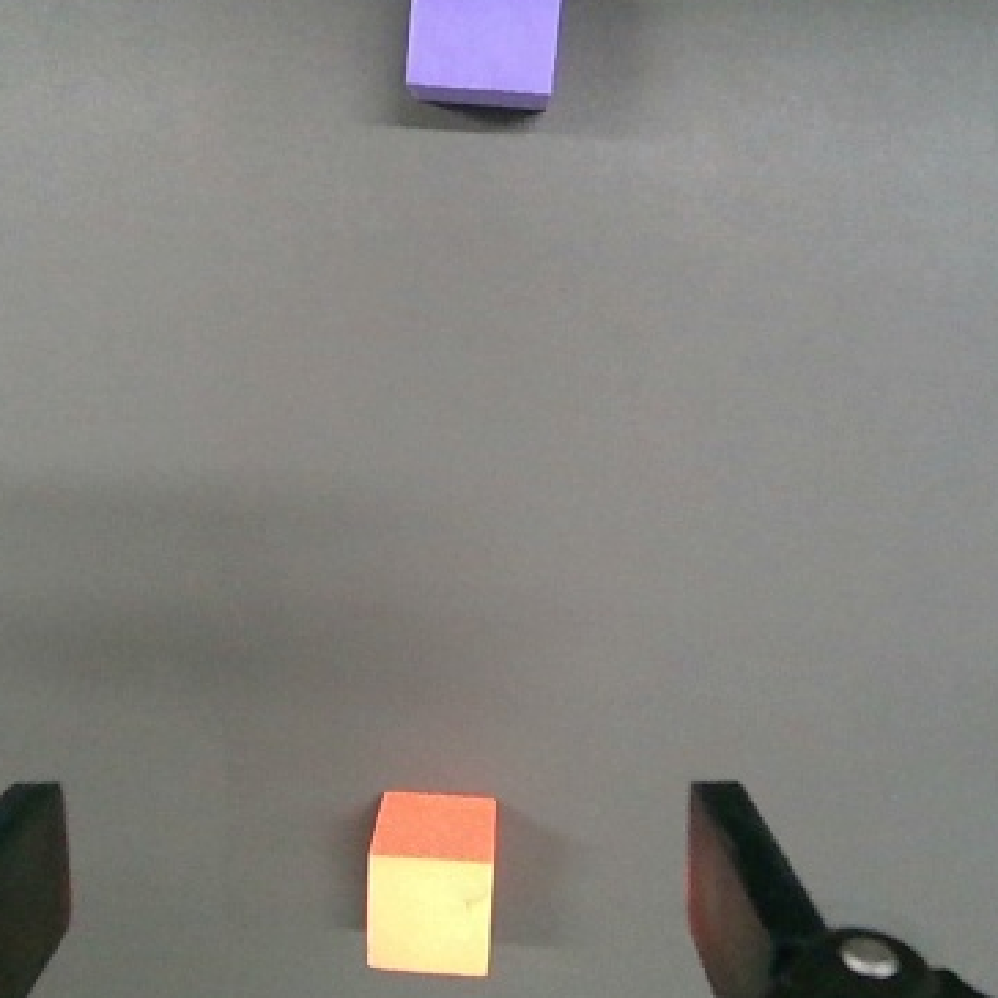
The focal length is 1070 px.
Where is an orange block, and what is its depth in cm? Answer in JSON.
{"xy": [431, 881], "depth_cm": 51.3}
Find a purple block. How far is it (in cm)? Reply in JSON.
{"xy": [483, 20], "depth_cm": 43.9}
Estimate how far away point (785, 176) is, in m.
0.49
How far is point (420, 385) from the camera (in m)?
0.53
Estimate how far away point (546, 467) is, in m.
0.53
